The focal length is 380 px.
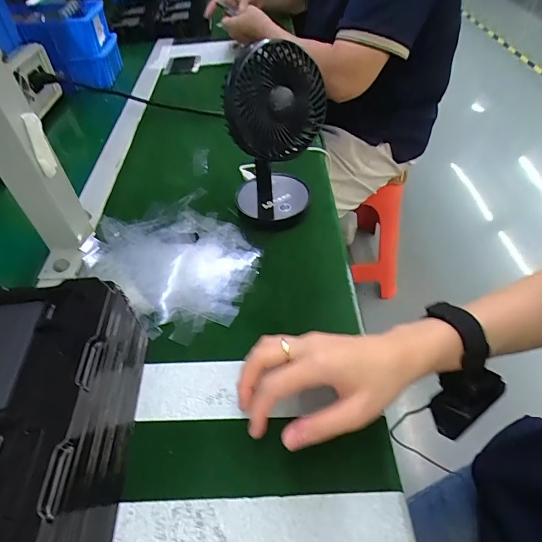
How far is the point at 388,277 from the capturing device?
4.909 ft

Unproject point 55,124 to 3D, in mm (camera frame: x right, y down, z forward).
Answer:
(-433, -295, 767)

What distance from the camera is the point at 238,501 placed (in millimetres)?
271

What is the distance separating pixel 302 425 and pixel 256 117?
261 mm

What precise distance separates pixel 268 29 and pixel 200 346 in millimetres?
725

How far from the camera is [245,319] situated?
37.9 centimetres

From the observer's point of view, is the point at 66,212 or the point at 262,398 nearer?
the point at 262,398

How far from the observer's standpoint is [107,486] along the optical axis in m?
0.276

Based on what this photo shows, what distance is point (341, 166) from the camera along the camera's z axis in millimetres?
958

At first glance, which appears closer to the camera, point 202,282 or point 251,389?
point 251,389

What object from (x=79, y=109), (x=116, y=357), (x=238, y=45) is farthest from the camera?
(x=238, y=45)

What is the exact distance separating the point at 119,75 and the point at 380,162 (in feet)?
2.159

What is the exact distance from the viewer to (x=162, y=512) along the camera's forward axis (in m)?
0.270

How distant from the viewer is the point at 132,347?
328mm

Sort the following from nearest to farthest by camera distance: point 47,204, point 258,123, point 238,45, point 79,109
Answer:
point 258,123, point 47,204, point 79,109, point 238,45

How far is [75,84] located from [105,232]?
1.545ft

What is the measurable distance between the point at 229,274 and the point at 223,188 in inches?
6.30

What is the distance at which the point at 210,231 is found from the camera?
0.461 meters

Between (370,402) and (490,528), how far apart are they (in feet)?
0.823

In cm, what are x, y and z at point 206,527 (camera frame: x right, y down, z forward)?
(-4.4, 17.6, 26.3)

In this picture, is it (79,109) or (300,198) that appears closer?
(300,198)

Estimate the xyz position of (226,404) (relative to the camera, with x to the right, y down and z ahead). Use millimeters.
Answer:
(-37, 111, 318)

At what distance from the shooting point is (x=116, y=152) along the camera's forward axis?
0.597m
